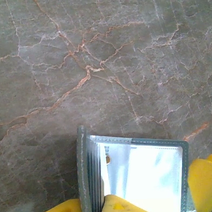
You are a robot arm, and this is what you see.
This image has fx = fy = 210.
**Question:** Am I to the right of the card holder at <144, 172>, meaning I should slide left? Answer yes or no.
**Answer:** No.

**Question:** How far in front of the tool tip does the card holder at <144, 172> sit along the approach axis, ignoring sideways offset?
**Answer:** 62 millimetres.

